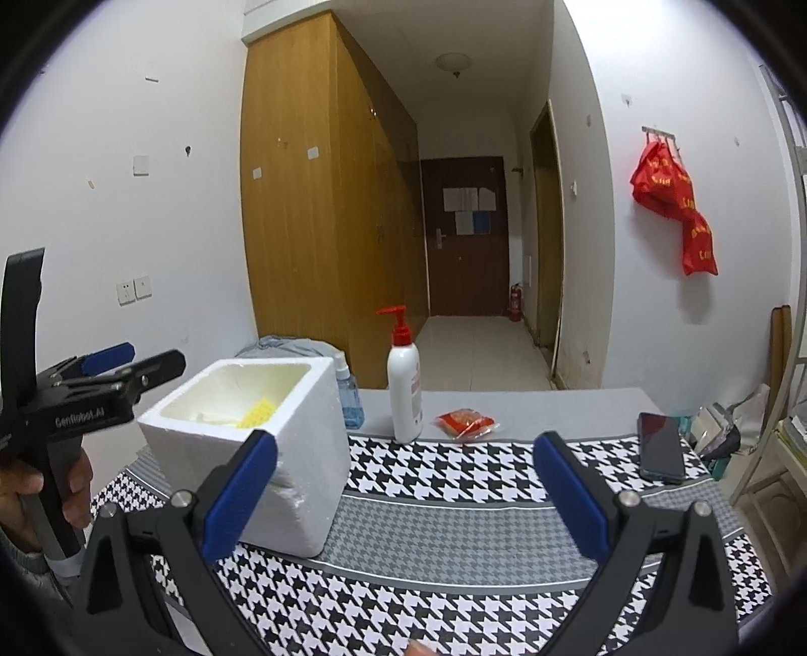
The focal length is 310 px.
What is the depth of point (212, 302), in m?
1.32
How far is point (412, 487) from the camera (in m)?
0.36
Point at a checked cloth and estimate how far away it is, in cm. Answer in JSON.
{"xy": [453, 469], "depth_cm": 38.4}
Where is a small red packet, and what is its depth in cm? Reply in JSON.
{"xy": [466, 421], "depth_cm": 44.8}
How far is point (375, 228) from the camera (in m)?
1.95
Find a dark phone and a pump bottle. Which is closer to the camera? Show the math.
Dark phone: at (660, 446), depth ~ 31.8 cm
Pump bottle: at (405, 386), depth ~ 41.7 cm
Comparison: 31.8 < 41.7
Closer to the camera: dark phone
